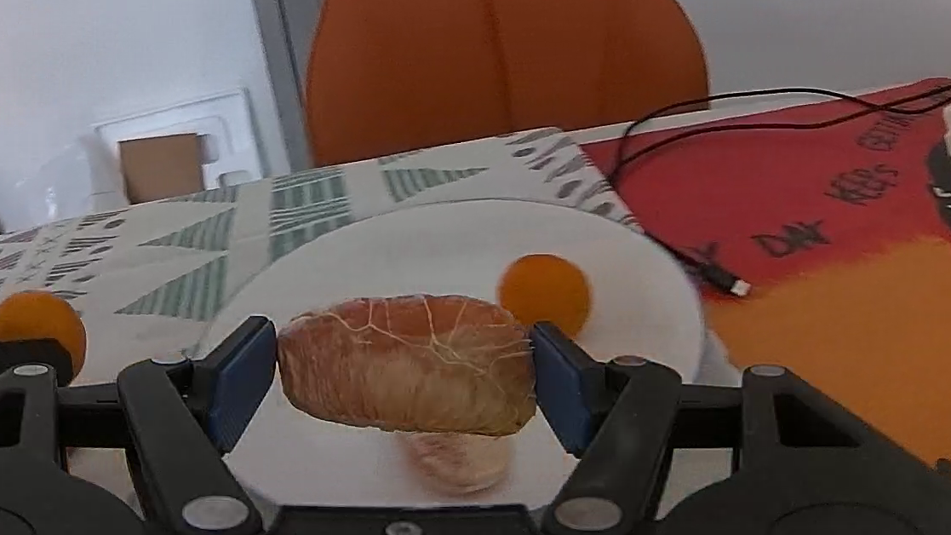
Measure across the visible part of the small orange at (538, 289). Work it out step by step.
Physical size: about 3.9 cm
Endpoints: (500, 280), (590, 303)
Apparent size = sqrt((590 - 500)^2 + (303 - 280)^2) = 93 px
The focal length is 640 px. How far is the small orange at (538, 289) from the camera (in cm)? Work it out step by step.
Distance from the camera = focal length * physical size / apparent size = 640 * 3.9 / 93 = 26.8 cm
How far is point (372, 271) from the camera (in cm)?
31.8
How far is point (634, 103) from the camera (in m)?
0.71
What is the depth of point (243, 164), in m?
1.72
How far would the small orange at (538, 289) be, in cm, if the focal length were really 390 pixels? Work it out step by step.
Distance from the camera = focal length * physical size / apparent size = 390 * 3.9 / 93 = 16.4 cm
